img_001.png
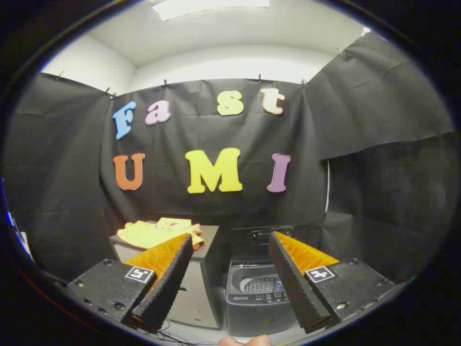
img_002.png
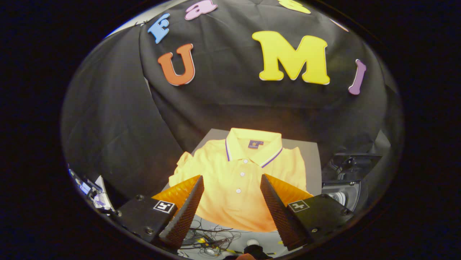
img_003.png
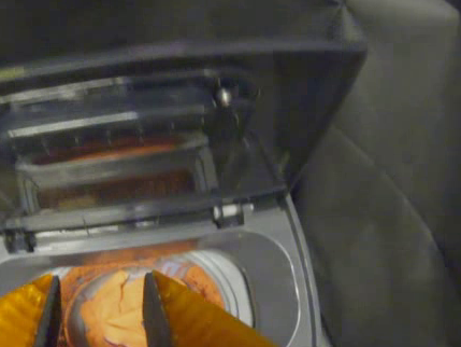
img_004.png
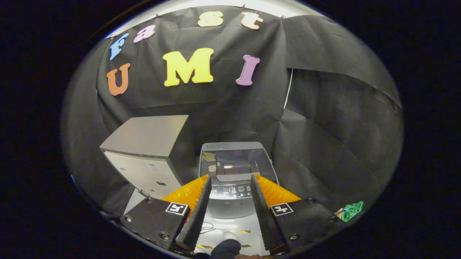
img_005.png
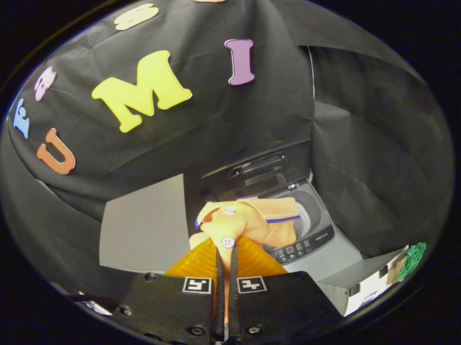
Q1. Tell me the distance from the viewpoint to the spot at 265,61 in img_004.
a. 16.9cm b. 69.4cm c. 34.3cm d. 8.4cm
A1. b

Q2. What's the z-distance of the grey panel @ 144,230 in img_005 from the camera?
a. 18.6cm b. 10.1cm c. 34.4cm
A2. c

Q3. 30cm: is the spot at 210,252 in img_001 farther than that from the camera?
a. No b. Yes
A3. b

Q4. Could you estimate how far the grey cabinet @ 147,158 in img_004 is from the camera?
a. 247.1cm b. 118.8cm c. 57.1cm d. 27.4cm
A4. d

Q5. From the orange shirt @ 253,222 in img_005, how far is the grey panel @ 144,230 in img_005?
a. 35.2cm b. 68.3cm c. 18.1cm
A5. a

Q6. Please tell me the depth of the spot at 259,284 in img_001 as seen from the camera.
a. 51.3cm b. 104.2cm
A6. a

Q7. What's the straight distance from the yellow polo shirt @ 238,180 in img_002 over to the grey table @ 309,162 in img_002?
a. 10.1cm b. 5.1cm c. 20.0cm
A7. c

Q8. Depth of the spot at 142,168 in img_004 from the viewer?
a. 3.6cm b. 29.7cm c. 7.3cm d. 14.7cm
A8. b

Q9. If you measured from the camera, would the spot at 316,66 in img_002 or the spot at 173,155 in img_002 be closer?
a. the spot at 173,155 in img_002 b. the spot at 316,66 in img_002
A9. b

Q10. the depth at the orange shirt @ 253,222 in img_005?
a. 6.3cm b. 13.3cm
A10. b

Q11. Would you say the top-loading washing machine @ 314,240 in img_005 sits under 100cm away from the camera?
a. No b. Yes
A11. b

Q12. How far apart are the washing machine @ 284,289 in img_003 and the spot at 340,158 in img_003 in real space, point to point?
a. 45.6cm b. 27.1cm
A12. a

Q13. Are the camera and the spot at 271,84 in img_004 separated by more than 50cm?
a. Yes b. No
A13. a

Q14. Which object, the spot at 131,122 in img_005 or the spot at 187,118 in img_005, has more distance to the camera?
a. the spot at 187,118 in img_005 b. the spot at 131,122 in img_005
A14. a

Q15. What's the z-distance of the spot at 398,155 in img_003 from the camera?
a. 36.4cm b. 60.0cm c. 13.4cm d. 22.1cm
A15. b

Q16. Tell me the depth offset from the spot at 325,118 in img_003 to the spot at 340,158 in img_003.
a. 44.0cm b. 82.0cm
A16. a

